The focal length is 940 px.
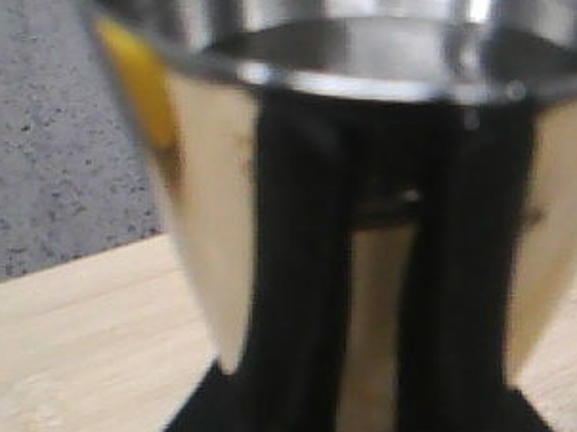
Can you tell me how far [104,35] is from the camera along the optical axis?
6.4 centimetres

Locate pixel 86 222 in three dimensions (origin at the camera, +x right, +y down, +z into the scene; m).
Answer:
(-0.062, 0.002, 0.300)

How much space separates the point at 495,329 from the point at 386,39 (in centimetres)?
4.8

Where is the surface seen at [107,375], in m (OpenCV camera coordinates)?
(-0.039, 0.034, 0.216)

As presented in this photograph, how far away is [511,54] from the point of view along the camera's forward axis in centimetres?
10.4

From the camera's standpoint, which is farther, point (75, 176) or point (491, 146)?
point (75, 176)

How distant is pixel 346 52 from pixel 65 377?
134 mm

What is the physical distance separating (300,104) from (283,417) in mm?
32

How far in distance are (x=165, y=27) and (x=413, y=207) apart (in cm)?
4.5

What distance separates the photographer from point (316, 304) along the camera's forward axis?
0.07m

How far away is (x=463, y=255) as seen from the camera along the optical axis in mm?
61

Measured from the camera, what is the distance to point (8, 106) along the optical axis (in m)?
0.37

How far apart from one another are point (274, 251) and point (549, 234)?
0.73 inches

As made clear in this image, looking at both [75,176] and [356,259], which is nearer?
[356,259]

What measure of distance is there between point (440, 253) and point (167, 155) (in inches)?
0.78

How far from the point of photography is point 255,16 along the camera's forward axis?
0.10m

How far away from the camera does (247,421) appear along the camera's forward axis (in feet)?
0.27

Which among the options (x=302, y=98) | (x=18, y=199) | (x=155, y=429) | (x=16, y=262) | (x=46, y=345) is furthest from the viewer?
(x=18, y=199)

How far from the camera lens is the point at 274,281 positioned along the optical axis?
2.58 inches

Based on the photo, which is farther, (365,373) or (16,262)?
(16,262)

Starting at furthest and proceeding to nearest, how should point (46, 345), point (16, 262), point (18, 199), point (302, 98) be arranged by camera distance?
point (18, 199) → point (16, 262) → point (46, 345) → point (302, 98)

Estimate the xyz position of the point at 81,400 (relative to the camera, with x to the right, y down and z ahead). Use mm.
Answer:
(-44, 39, 210)

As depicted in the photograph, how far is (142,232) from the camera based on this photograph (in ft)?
0.97
